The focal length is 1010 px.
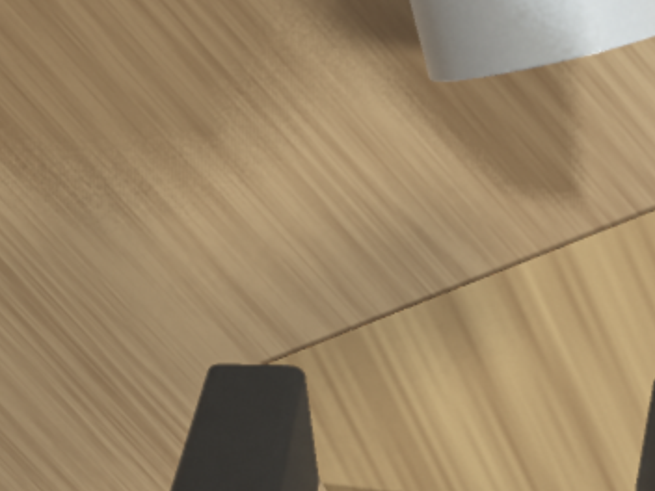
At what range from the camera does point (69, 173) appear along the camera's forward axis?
167 mm

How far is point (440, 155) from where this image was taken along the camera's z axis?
5.81 inches

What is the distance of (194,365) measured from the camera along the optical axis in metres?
0.170

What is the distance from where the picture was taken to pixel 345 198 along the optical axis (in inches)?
6.07
